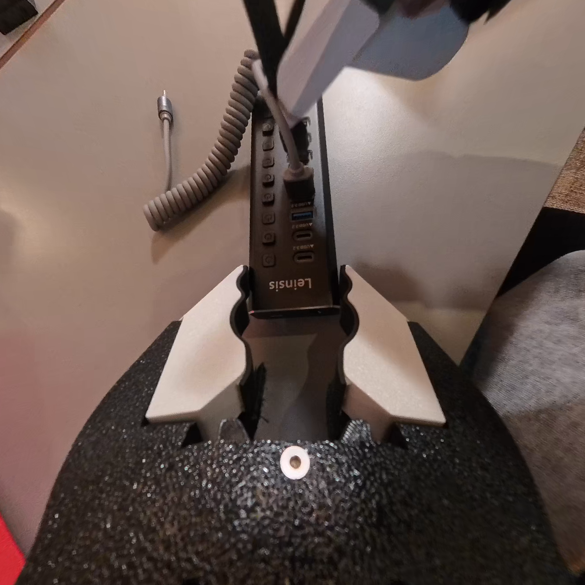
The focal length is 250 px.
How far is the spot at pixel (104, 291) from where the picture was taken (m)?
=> 0.19 m.
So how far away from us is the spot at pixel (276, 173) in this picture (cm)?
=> 16 cm.
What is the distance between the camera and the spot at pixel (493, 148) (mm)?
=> 156 mm.
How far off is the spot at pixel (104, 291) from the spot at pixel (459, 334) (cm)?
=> 24 cm.
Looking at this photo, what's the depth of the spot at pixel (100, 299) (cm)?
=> 18 cm.
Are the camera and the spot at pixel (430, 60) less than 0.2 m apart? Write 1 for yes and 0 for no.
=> 1
